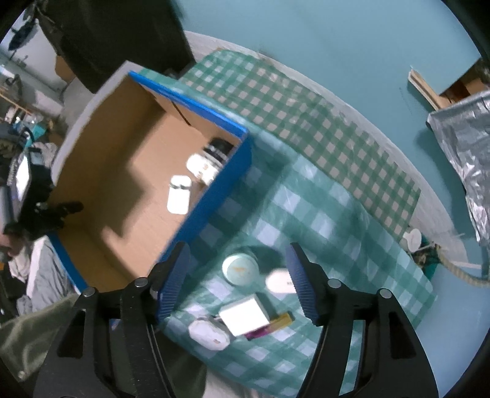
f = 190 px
the white square box observed depth	23.3 cm
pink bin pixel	can't see any pink bin
pale round tin (x, y)	column 240, row 269
